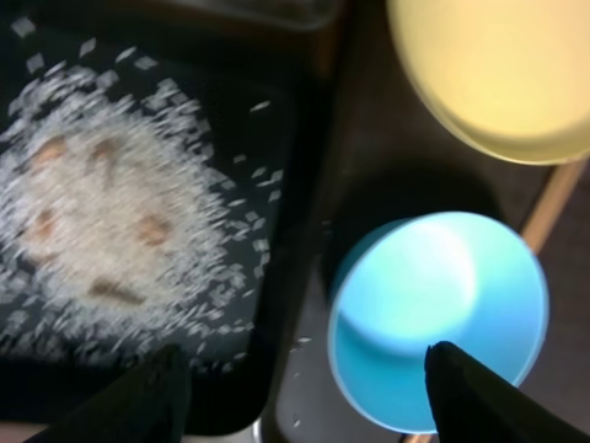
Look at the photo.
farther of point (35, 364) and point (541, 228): point (541, 228)
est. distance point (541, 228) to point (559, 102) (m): 0.08
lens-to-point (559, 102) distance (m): 0.24
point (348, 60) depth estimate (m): 0.21
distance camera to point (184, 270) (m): 0.22
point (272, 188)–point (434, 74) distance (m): 0.11
